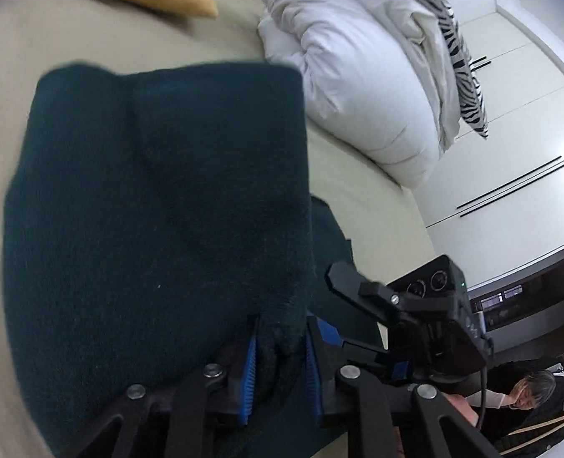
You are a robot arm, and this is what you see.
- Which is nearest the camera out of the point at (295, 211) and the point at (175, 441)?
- The point at (175, 441).
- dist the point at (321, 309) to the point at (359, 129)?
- 33.8 centimetres.
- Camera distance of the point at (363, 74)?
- 32.5 centimetres.
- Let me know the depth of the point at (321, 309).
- 20.6 centimetres.
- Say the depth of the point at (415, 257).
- 59.0 centimetres.
